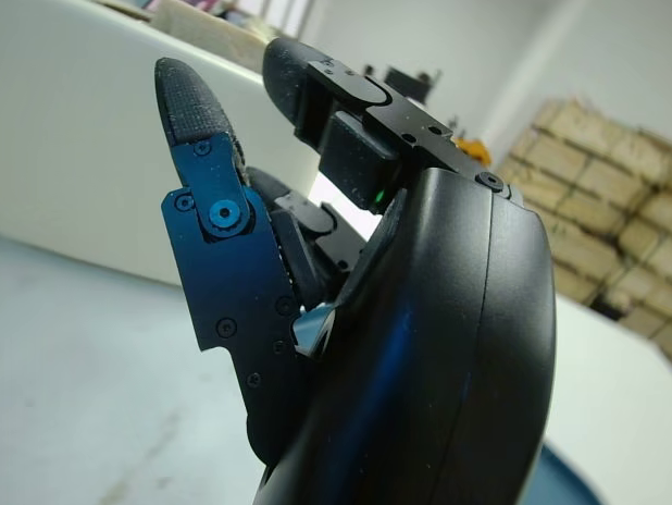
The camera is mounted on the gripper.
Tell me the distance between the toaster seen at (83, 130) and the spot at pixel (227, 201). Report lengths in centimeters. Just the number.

18.7

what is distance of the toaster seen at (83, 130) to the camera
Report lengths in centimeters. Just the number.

19.0

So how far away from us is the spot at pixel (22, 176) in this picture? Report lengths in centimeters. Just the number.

19.9

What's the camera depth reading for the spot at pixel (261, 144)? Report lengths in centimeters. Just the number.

20.5

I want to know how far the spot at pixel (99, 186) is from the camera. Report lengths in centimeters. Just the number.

20.9

